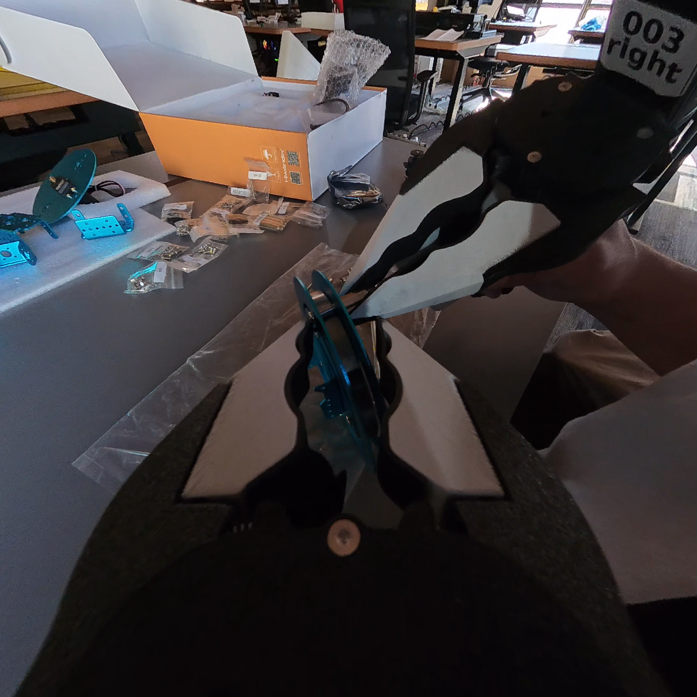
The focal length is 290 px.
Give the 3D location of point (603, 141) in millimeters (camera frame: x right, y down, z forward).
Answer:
(113, -92, 129)

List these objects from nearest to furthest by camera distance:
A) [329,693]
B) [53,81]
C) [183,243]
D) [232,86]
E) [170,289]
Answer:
[329,693] < [170,289] < [183,243] < [53,81] < [232,86]

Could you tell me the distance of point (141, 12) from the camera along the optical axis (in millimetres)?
638

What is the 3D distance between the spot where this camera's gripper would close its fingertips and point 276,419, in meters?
0.08

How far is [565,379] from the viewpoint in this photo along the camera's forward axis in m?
0.37

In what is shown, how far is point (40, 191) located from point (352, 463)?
1.848 ft

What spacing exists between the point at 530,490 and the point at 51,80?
2.648 ft

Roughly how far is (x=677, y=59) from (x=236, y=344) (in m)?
0.29

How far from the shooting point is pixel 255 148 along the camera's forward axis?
1.353ft

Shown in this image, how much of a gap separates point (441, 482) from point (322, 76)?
0.70m

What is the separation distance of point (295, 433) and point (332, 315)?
71 millimetres

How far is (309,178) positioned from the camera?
0.41 meters

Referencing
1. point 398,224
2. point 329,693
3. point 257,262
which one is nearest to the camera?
point 329,693

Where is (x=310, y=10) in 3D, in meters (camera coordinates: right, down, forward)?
(-0.409, -3.610, 3.125)

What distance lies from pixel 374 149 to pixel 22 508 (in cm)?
70.6

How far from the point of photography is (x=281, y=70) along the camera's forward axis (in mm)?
2390

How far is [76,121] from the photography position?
948 millimetres

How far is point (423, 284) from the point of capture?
0.445 feet

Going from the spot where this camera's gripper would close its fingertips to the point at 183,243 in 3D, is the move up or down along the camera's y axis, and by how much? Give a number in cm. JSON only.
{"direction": "up", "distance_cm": 11.9}

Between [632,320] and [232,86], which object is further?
[232,86]

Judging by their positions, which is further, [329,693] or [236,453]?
[236,453]

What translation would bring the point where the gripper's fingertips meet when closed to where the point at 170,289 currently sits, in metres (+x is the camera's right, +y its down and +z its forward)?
(-0.192, -0.049, 0.163)

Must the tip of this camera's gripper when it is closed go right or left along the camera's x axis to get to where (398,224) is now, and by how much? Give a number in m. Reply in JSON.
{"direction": "right", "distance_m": 0.024}

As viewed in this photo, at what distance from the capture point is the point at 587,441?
197mm

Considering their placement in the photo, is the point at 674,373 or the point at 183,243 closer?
the point at 674,373

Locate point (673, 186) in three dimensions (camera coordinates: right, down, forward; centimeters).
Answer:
(267.1, -132.7, 240.0)

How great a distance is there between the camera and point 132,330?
0.912 ft
